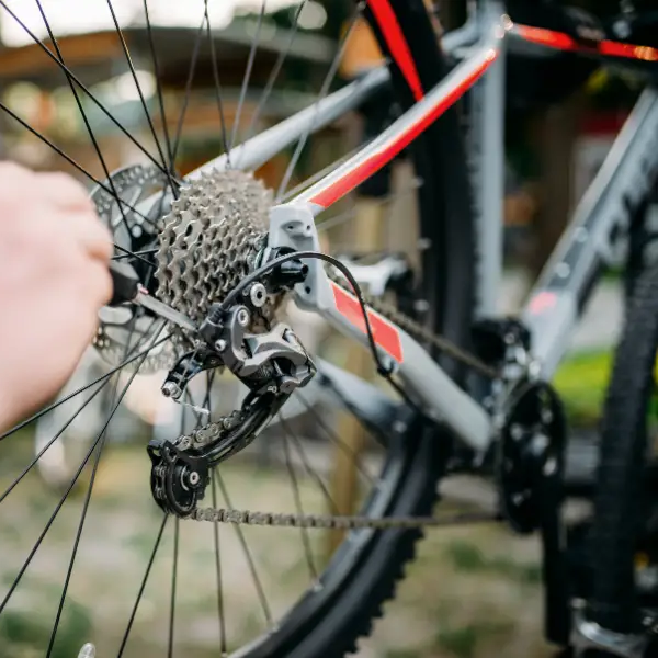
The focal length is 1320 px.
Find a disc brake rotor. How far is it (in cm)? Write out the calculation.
Location: (133, 239)
Edge pixels: (133, 366), (135, 165)
Apparent size = √((135 - 133)² + (366 - 165)²) = 201 px
Actual size ≈ 16.8 cm
Depth = focal length · actual size / apparent size = 1320 · 16.8 / 201 = 110.3 cm
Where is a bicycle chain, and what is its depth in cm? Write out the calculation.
Location: (341, 520)
Edge pixels: (193, 520), (499, 375)
Apparent size = √((499 - 193)² + (520 - 375)²) = 339 px
Actual size ≈ 29.0 cm
Depth = focal length · actual size / apparent size = 1320 · 29.0 / 339 = 112.9 cm
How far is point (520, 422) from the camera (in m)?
1.30
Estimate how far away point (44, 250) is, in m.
0.70
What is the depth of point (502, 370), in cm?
132.0
